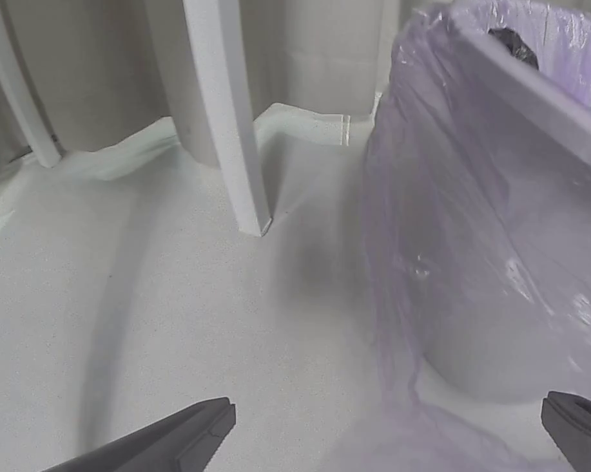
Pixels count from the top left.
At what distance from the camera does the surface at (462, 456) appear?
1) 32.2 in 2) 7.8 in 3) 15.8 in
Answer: 2
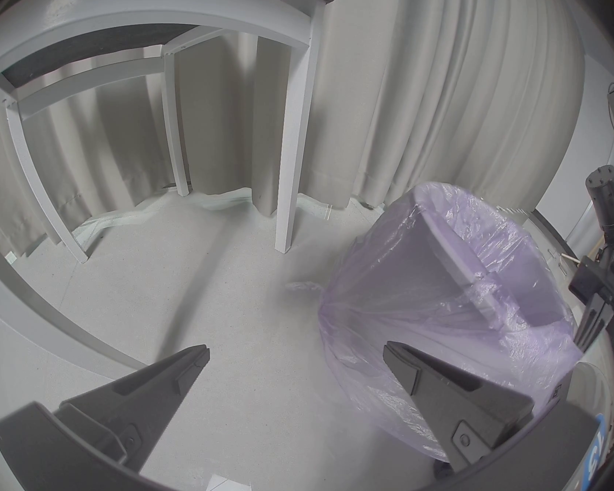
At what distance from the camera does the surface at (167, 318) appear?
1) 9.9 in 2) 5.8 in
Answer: 1
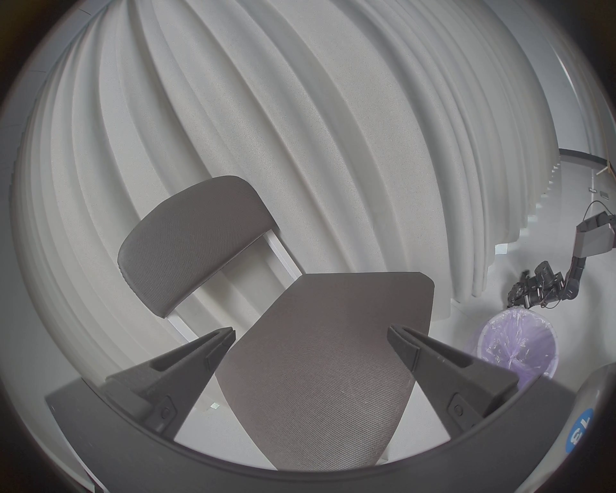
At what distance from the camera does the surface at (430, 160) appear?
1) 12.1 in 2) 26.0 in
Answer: 1
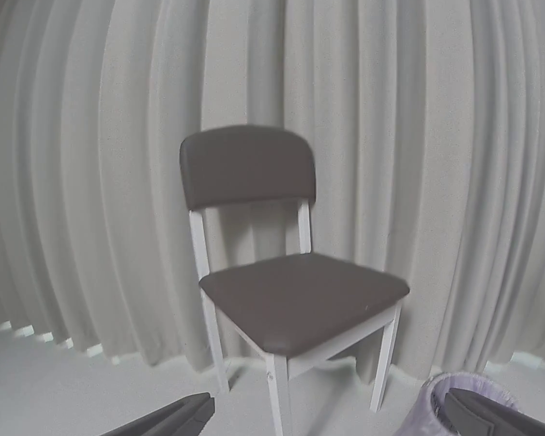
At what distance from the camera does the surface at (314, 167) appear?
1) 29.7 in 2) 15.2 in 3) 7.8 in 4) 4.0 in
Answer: 1
